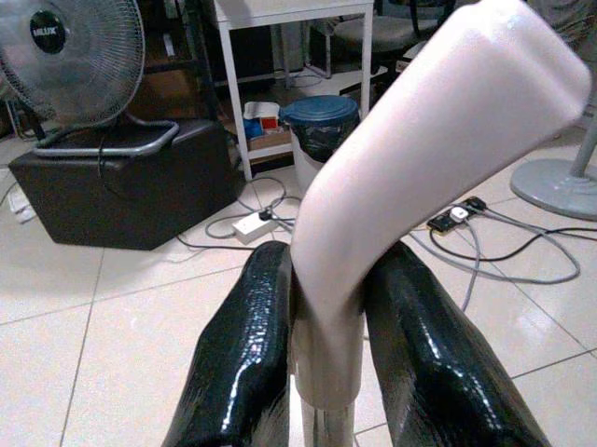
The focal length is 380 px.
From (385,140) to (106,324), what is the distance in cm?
110.9

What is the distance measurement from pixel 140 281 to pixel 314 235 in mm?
1156

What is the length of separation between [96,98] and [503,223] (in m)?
1.25

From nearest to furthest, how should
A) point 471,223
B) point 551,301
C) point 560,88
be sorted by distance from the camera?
point 560,88, point 551,301, point 471,223

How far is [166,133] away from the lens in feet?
3.69

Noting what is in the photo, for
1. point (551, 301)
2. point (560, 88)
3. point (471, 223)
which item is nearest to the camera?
point (560, 88)

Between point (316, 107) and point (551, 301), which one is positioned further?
point (316, 107)

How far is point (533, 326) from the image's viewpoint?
0.87 m

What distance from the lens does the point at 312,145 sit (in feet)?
4.05

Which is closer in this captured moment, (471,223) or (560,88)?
(560,88)

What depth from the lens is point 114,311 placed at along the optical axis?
1.03m

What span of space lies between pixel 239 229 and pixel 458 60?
3.894ft

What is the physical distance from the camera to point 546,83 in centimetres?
6.1

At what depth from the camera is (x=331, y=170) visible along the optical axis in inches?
2.91

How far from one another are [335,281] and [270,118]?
154.4 centimetres

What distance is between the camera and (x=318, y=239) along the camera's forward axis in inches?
2.97

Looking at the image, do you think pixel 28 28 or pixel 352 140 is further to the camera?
pixel 28 28

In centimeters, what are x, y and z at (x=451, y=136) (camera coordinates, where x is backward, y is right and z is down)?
(-6.4, 2.6, -1.4)

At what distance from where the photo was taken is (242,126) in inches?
55.22

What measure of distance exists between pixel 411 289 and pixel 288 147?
150.6 centimetres

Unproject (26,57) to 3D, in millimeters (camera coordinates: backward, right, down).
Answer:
(-991, -715, -432)

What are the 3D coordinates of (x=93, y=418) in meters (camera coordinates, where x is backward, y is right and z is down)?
(-0.803, -0.436, 0.423)

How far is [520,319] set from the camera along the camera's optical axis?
2.907 ft
